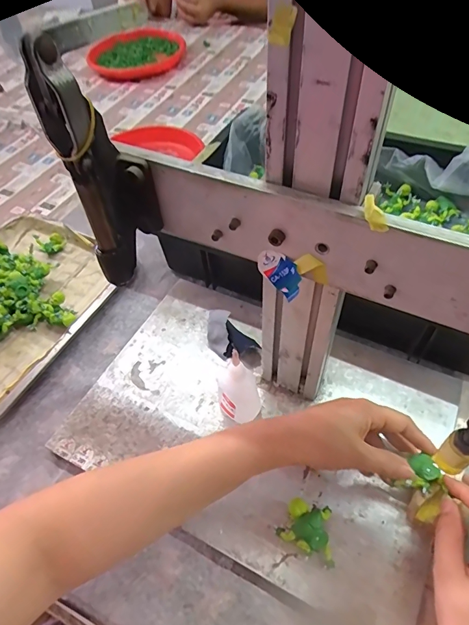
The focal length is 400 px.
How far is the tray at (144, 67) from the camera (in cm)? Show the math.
Opposite edges: (88, 65), (185, 43)
Actual size ≈ 24.0 cm
Size in pixels = sqrt((185 - 88)^2 + (65 - 43)^2) = 99 px
Distance from the camera = focal length * actual size / size in pixels = 400 * 24.0 / 99 = 97.0 cm
